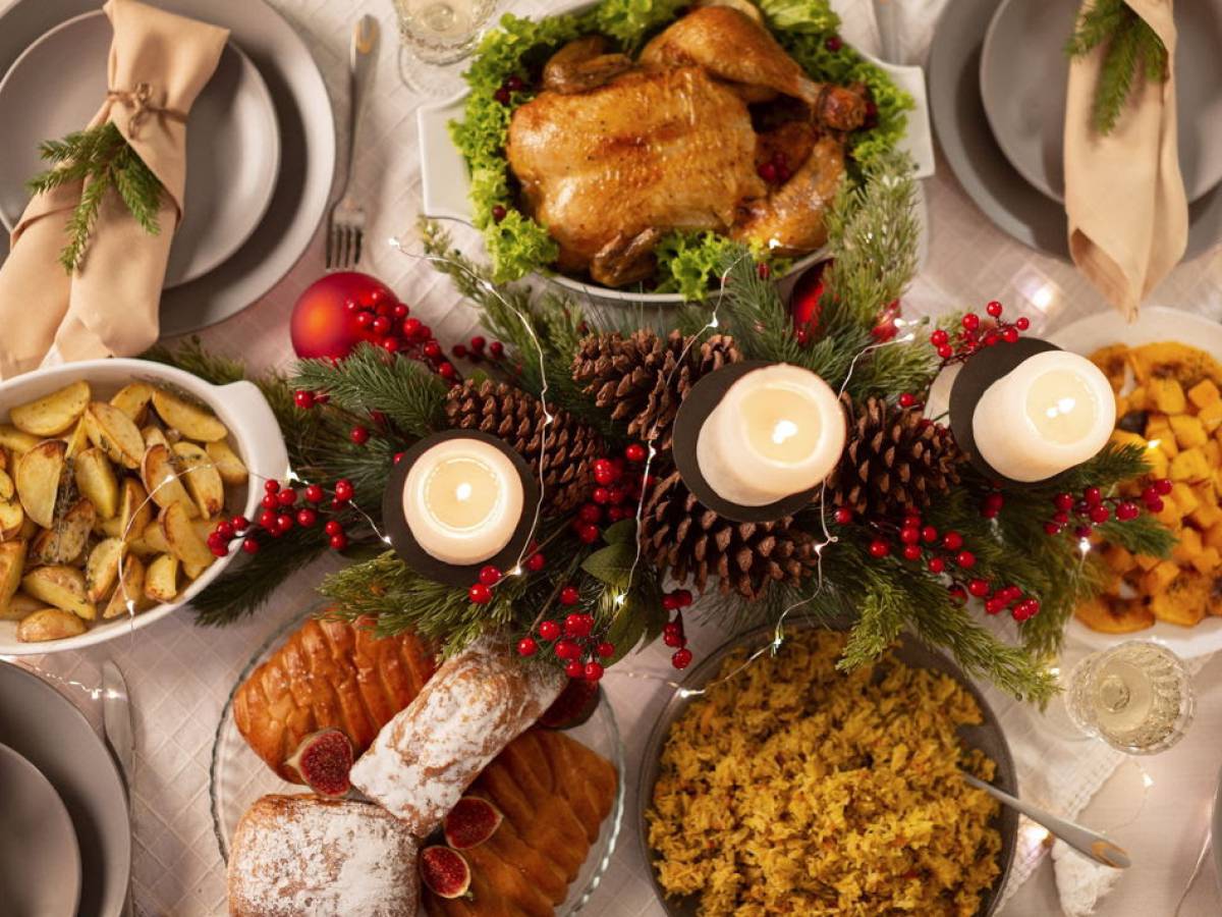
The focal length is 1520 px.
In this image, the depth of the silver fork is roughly 121.9 centimeters.
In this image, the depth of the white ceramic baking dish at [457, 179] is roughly 117.9 centimeters.
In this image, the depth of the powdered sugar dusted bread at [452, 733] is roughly 107.8 centimeters.
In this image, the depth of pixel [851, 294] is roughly 106.1 centimeters.
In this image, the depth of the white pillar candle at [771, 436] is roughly 89.9 centimeters.
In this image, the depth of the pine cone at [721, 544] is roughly 100.5 centimeters.
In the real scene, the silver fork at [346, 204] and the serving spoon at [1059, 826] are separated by 74.7 centimeters, point to point.
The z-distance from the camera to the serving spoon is 118.8 centimeters.
